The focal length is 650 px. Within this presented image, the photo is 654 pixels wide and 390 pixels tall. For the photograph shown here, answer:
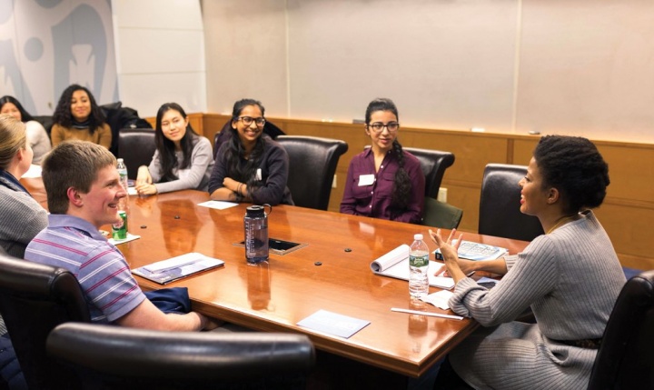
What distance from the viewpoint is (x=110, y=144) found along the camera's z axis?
5.58 metres

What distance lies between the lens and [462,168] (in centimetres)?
524

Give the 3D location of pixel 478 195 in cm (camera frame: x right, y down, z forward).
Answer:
(122, 1, 522)

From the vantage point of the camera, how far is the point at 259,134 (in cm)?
366

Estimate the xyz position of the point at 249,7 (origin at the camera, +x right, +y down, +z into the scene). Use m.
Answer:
(-0.76, -1.84, 6.39)

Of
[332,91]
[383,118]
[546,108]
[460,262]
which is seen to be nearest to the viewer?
[460,262]

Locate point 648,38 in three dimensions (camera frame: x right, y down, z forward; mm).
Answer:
(2143, -1043, 4332)

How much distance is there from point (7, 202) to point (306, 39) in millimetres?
4101

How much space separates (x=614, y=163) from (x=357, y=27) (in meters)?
2.44

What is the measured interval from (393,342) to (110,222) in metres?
0.93

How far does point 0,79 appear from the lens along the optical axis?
239 inches

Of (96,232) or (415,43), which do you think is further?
(415,43)

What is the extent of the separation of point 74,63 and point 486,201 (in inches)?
198

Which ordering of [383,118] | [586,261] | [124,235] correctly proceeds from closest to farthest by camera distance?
[586,261] → [124,235] → [383,118]

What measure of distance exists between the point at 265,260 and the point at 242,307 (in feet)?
1.50

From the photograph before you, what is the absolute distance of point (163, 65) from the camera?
6465 mm

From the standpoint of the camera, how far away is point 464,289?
1.96 m

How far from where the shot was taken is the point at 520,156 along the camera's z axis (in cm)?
493

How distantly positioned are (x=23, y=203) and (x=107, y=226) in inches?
24.4

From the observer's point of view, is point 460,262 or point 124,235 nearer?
point 460,262

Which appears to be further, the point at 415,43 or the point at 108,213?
the point at 415,43

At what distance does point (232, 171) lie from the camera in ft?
12.1

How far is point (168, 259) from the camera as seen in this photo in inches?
100
